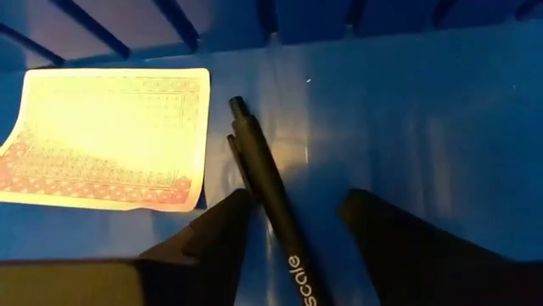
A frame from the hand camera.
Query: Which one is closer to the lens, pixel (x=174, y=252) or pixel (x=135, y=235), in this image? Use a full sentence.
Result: Between pixel (x=174, y=252) and pixel (x=135, y=235), the one closer to the camera is pixel (x=174, y=252).
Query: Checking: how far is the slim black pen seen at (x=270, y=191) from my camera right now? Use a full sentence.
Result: From the lens, the slim black pen seen at (x=270, y=191) is about 10.5 centimetres away.
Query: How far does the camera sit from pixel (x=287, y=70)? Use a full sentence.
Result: The depth of pixel (x=287, y=70) is 11.4 centimetres.
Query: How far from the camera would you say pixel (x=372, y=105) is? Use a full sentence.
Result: The distance between the camera and pixel (x=372, y=105) comes out to 11.0 centimetres.
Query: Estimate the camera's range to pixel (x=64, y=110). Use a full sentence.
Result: The depth at pixel (x=64, y=110) is 11.9 centimetres.
